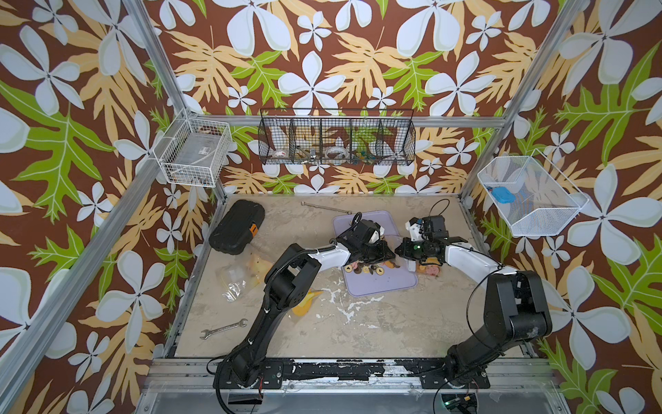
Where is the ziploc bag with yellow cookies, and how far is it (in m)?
(232, 280), 0.953 m
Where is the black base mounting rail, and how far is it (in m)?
(432, 373), 0.755 m
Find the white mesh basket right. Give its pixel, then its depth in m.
(545, 201), 0.786 m
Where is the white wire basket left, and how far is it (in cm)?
(193, 152), 87.0 cm
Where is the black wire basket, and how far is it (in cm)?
(372, 137), 98.8 cm
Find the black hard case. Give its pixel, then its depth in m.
(240, 224), 1.038 m
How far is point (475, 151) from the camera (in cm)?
107.9
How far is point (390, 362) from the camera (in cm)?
78.6
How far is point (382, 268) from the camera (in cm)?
97.0
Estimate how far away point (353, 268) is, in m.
0.97
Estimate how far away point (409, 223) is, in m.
0.90
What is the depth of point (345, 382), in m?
0.75
